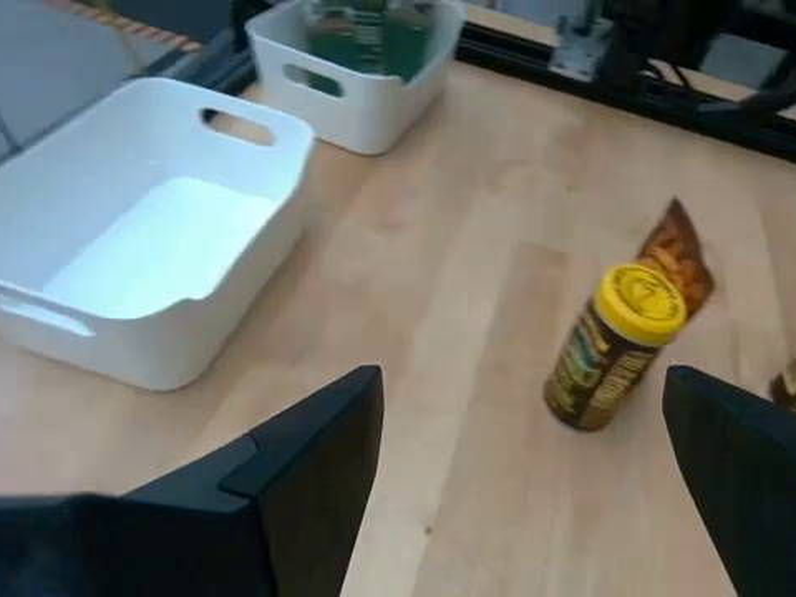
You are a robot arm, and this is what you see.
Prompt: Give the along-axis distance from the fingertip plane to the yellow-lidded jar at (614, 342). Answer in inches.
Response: It's 6.5 in.

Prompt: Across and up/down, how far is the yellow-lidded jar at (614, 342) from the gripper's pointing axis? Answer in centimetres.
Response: The gripper should go 6.5 cm right and 6.1 cm down.

